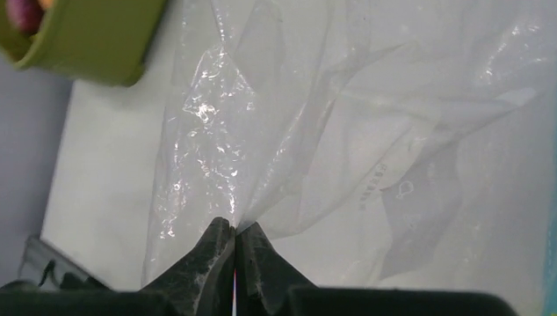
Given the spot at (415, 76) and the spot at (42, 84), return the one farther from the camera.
The spot at (42, 84).
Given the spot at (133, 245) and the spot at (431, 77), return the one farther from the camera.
The spot at (133, 245).
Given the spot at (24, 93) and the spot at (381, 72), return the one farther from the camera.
The spot at (24, 93).
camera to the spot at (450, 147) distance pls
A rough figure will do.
About 0.32 m.
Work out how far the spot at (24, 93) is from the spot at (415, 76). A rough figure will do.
About 0.70 m.
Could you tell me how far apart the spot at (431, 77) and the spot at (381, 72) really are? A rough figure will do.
About 0.05 m.
